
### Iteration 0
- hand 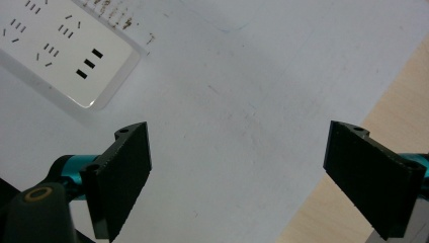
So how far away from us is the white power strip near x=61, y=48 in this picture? Approximately 23.3 cm.
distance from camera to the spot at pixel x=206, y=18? Approximately 27.0 cm.
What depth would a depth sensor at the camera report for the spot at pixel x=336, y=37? Approximately 28.0 cm.

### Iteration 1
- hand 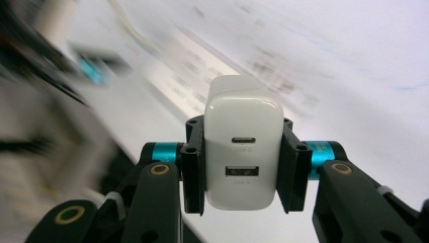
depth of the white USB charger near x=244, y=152 Approximately 9.0 cm.
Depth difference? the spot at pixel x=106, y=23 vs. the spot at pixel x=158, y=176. Approximately 34.7 cm.
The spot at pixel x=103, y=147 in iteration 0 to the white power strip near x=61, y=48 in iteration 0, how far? Approximately 11.8 cm.
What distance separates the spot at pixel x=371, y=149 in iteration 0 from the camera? Approximately 7.4 cm.
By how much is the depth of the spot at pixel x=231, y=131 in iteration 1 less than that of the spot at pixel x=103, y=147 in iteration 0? 17.8 cm.
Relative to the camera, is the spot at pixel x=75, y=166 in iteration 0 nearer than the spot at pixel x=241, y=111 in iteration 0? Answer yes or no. Yes.
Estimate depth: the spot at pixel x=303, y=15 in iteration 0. Approximately 27.7 cm.
